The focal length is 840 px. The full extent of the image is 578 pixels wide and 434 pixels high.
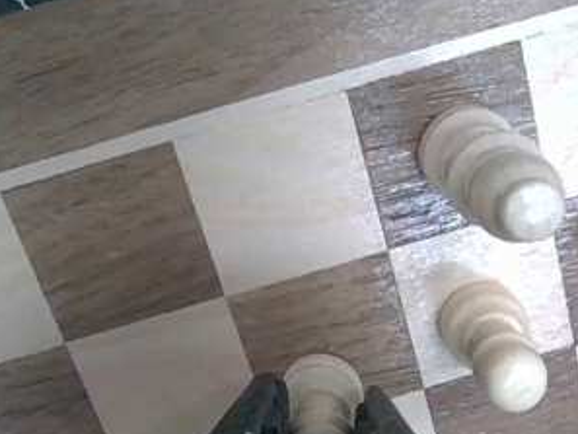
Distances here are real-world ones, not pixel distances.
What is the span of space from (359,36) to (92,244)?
0.190 ft

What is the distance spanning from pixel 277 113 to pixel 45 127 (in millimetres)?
38

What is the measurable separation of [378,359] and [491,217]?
5.5 cm

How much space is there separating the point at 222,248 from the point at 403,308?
0.035 metres

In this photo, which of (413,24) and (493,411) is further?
(493,411)

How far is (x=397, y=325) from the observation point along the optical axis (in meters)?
0.157

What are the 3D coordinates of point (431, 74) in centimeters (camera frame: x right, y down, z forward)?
(2.4, -2.4, 14.4)

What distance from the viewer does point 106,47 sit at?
141 mm

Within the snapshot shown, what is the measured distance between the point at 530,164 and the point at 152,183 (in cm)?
6.6

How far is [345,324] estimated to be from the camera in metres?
0.156

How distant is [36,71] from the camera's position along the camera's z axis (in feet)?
0.463

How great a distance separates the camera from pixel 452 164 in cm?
13.1

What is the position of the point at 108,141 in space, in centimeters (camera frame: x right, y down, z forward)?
(-3.0, -1.2, 14.5)

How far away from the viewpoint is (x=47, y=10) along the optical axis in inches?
5.50

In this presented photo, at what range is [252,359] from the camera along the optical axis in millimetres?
157

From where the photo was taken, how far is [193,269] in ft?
0.497

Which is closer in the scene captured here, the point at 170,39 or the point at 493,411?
the point at 170,39

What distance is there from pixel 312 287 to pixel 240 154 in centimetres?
2.7

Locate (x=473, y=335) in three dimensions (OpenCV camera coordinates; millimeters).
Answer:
(33, 21, 146)

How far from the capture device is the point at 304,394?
0.145m
